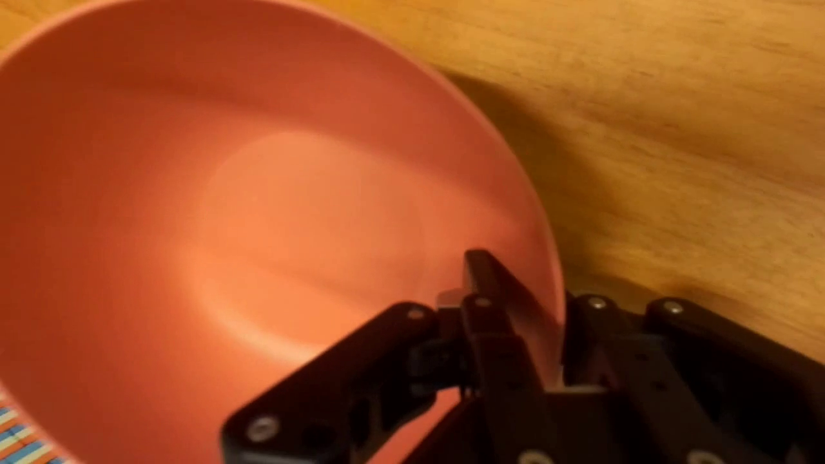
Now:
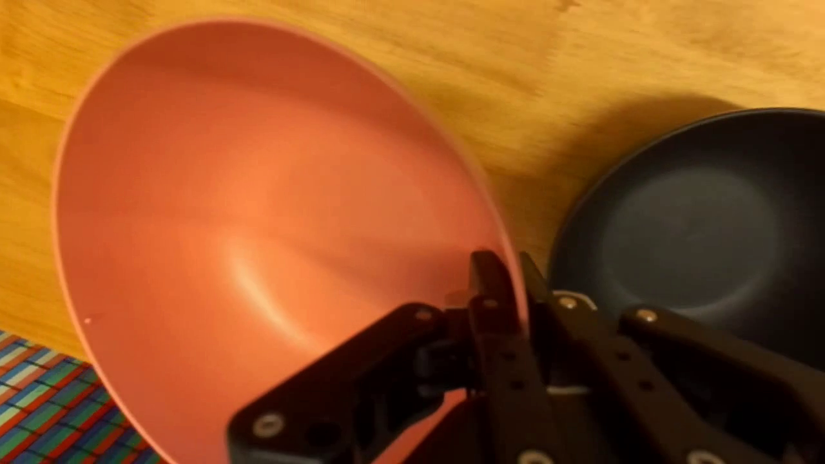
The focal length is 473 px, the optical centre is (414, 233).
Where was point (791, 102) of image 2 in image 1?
out of view
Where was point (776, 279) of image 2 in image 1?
out of view
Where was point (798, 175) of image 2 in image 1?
out of view
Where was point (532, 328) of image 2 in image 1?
on the gripper
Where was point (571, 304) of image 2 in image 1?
on the gripper
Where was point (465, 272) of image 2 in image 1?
moved
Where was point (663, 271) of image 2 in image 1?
out of view
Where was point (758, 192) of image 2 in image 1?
out of view
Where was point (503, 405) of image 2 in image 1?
on the gripper
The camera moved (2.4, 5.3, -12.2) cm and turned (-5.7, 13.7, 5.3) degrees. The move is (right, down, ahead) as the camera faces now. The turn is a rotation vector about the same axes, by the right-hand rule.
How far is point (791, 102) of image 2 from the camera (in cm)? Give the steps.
Same point in image 1: out of view, so can't triangulate
Depth ≈ 25.2 cm
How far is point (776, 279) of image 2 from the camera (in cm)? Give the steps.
Same point in image 1: out of view, so can't triangulate
Depth ≈ 27.8 cm
